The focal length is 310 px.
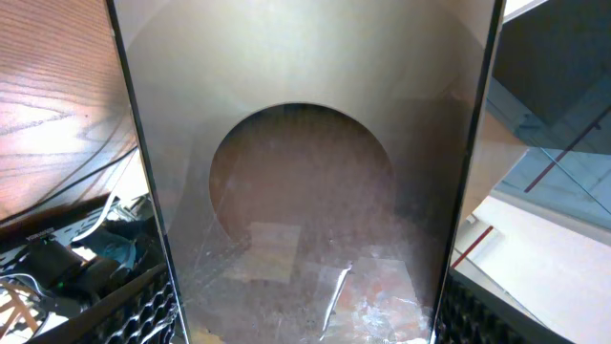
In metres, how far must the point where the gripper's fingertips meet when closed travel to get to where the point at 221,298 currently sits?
0.025

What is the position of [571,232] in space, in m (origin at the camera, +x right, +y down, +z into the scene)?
(1.432, 0.327, 1.669)

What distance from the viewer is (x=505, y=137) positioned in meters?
0.921

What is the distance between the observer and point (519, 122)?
3.068ft

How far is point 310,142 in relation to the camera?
0.071m

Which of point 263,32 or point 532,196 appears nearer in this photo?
point 263,32

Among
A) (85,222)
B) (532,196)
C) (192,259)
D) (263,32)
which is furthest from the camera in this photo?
(532,196)

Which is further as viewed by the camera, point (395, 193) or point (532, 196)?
point (532, 196)

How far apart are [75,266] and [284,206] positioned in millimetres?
517

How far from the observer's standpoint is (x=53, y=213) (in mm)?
483

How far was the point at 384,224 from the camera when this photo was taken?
0.078m

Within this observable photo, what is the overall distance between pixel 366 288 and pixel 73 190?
0.557 metres

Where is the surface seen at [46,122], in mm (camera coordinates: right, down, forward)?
(-282, -54, 330)

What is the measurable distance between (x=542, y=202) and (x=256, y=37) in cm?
232.7

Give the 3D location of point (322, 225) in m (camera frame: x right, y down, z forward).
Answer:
(0.004, 0.014, 0.079)

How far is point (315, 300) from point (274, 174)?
0.040m

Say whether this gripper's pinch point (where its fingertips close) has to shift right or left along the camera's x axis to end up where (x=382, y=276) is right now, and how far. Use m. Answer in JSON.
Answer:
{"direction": "right", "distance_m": 0.021}

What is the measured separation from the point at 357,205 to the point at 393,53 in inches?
1.40

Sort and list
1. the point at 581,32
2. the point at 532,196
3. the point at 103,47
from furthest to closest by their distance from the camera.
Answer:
the point at 532,196 → the point at 581,32 → the point at 103,47

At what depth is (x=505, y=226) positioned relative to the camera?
7.011 ft

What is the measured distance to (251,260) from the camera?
8.4 cm

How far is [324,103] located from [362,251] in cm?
4.0

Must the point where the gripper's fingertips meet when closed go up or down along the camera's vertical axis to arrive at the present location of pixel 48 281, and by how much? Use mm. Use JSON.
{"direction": "down", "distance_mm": 115}

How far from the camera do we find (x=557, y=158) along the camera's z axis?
1757mm

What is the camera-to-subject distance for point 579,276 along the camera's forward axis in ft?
5.144

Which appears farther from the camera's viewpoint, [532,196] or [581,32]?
[532,196]

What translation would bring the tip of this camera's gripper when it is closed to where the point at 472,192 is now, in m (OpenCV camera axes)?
(0.500, 0.027, 0.844)
